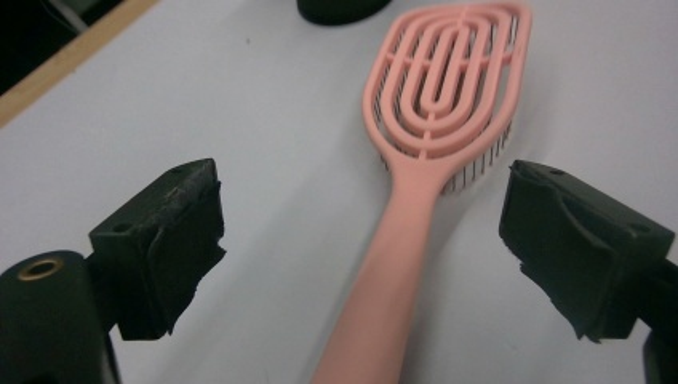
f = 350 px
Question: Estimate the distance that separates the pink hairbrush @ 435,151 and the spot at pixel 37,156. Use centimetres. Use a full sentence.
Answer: The 3D distance between the pink hairbrush @ 435,151 and the spot at pixel 37,156 comes to 29.8 cm.

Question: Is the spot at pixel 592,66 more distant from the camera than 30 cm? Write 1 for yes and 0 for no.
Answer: 0

